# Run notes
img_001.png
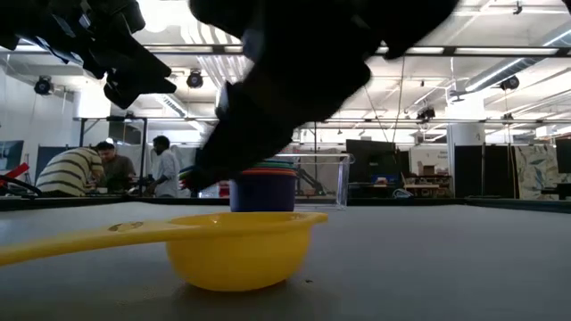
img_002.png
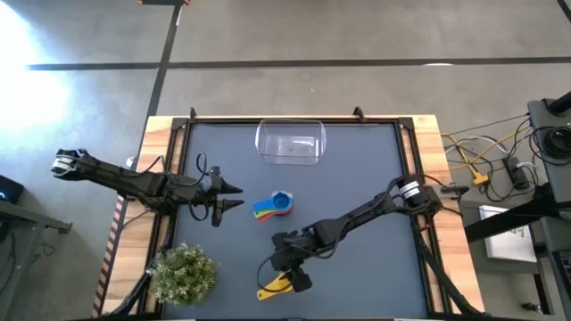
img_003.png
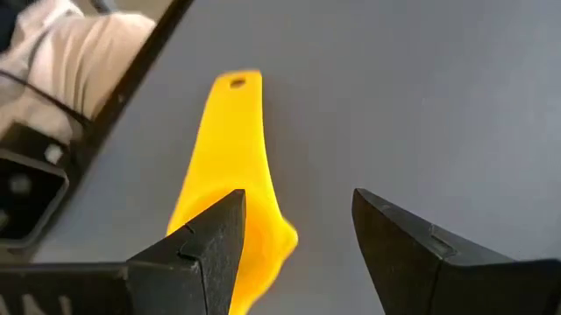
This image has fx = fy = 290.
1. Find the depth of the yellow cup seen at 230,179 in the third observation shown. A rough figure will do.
About 11 cm.
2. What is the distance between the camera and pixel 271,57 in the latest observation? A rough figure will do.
About 15 cm.
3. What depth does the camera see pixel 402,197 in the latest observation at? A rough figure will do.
About 12 cm.
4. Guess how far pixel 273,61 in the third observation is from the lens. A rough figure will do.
About 15 cm.
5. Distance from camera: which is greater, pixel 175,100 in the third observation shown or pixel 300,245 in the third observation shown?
Pixel 175,100 in the third observation shown.
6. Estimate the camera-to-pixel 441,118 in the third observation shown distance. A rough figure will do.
About 12 cm.
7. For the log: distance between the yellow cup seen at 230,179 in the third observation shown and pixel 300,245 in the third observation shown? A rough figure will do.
About 4 cm.
